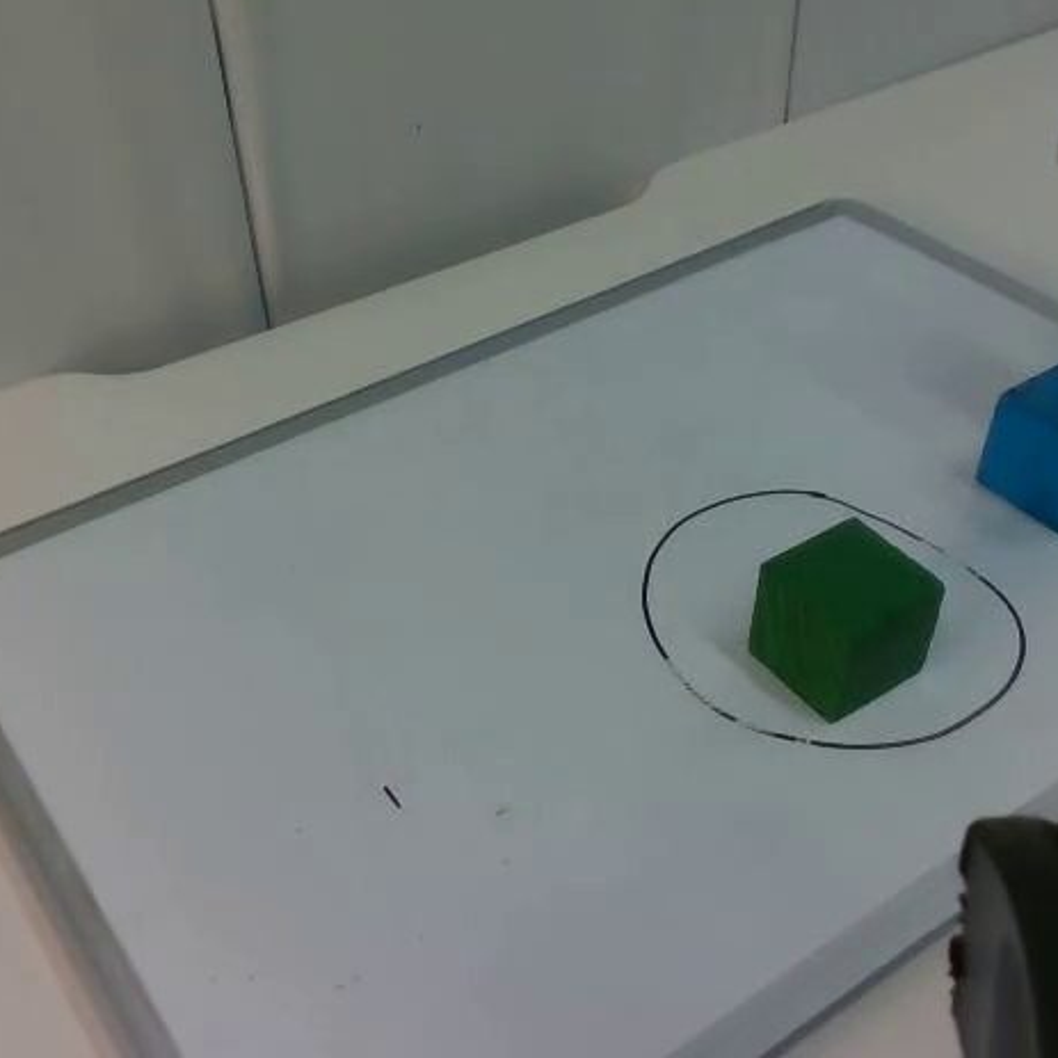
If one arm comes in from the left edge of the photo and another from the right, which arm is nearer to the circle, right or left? right
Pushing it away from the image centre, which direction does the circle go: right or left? right
